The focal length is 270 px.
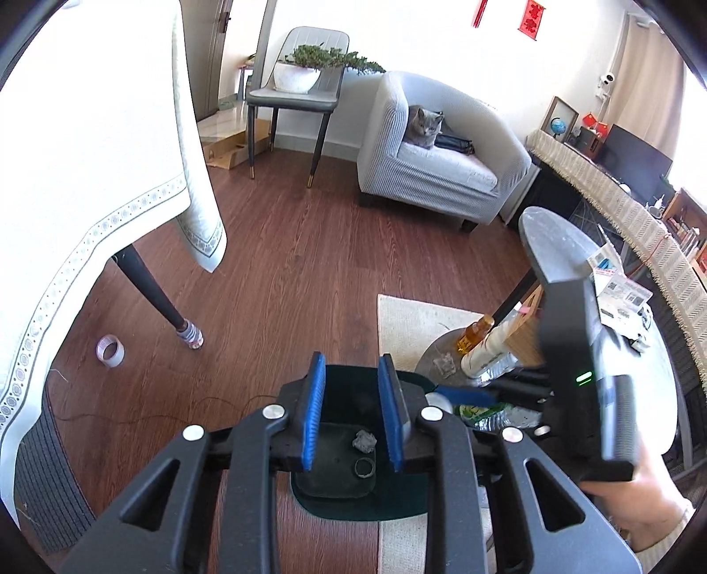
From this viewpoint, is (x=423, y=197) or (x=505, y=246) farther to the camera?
(x=505, y=246)

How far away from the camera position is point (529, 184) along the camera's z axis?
1.31 metres

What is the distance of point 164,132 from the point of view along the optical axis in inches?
8.14

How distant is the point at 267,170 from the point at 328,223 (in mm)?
551

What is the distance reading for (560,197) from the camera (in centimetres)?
130.3

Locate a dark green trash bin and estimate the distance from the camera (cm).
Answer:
(410, 507), 29.6 cm

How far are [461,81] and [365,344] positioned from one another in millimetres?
1549

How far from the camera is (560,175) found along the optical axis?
3.883 ft

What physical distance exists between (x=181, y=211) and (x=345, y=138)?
1464mm

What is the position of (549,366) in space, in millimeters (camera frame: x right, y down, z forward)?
(86, 32, 91)

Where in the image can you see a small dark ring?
(364, 468)

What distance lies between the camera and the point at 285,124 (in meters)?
1.40

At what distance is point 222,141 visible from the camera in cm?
126.1

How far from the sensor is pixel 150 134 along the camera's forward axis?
19.2 cm

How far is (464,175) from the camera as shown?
3.258ft

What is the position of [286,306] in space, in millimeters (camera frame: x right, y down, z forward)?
(-186, 41, 771)

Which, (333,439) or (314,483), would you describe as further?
(333,439)

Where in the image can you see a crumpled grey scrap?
(364, 440)

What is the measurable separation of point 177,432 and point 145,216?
49.5 cm

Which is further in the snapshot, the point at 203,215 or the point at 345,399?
the point at 345,399

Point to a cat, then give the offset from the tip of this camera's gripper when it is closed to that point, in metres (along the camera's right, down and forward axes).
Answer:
[423, 126], offset (0.275, -0.661, 0.727)
